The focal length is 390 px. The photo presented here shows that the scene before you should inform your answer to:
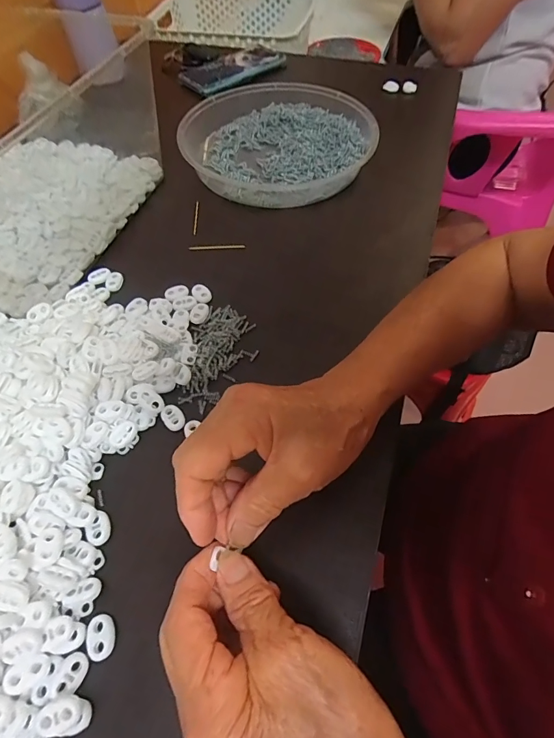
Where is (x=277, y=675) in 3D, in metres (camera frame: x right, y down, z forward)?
(0.000, 0.121, 0.154)

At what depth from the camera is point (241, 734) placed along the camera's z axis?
14.3 centimetres

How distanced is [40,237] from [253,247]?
0.725 ft

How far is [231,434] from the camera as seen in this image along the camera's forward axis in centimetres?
18.3

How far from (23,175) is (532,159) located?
112.6 cm

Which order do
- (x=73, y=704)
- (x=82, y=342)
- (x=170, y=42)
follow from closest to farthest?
(x=73, y=704), (x=82, y=342), (x=170, y=42)

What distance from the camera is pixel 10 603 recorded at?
0.728ft

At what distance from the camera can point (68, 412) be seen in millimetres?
281

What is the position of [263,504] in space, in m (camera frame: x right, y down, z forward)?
(-0.007, 0.069, 0.199)

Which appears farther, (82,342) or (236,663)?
(82,342)

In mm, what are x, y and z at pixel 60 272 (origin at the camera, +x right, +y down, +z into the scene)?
(-213, -95, 386)

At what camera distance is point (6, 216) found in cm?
42.0

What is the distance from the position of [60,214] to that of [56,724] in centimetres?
42.6

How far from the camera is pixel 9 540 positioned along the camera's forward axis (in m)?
0.239

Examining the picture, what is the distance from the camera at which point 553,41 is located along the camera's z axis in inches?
31.06

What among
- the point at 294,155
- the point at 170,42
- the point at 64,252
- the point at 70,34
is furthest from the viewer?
the point at 170,42

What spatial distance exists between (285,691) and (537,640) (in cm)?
15.2

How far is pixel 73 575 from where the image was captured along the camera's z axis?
24.2 cm

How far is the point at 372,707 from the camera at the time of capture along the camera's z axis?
160mm

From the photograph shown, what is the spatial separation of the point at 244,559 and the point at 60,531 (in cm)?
13.1

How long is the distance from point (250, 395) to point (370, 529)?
0.764 feet

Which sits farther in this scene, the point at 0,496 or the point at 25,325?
the point at 25,325

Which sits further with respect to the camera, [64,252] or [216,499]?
[64,252]
